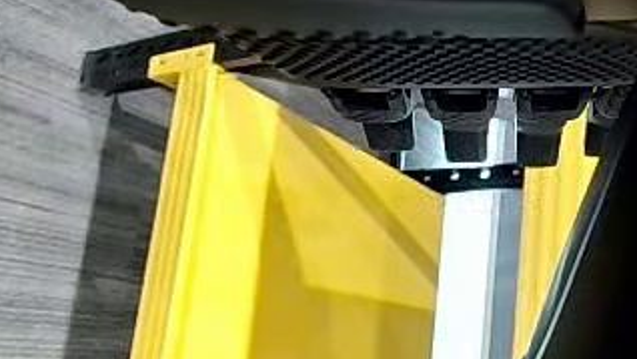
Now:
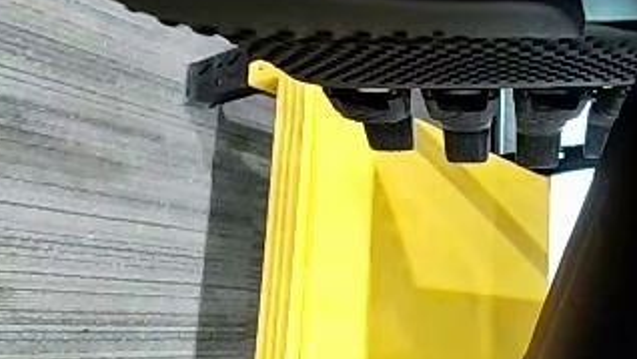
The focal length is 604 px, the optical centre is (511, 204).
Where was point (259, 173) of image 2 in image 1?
[150, 165]
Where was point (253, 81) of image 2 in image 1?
[153, 73]
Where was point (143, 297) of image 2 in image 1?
[15, 279]
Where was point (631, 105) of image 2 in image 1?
on the gripper
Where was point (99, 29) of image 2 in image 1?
out of view
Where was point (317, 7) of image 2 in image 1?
on the gripper
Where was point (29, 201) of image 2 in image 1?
out of view
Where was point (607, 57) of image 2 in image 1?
on the gripper
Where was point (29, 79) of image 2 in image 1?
out of view
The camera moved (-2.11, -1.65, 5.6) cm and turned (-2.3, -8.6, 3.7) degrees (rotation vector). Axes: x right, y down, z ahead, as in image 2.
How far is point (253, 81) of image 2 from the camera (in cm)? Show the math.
Match in image 1: (153, 73)
Lens distortion: small
Corrected for the turn = (153, 73) rotated by (2.3, 8.6, -3.7) degrees = (256, 77)
Shift in y = 77 − 81 = -4 px, too small to triangulate
Depth by eye ≈ 58.5 cm
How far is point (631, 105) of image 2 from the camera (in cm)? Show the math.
Match in image 1: it moves with the camera, so can't triangulate
Depth by eye ≈ 6.4 cm
